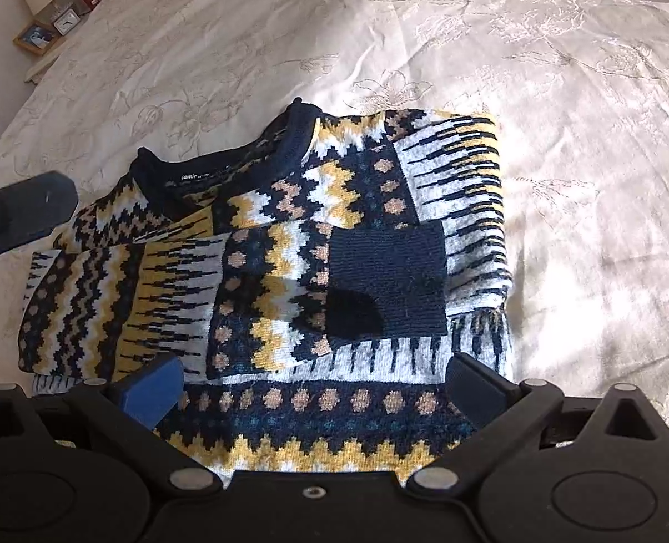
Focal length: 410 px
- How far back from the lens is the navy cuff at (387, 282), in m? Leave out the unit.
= 0.232
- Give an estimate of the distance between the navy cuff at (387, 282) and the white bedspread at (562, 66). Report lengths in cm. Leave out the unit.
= 21.7
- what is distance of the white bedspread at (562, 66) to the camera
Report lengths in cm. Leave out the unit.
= 25.2
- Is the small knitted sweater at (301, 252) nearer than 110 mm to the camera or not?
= No
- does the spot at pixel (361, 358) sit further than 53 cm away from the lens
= No
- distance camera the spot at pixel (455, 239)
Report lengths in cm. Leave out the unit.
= 23.0
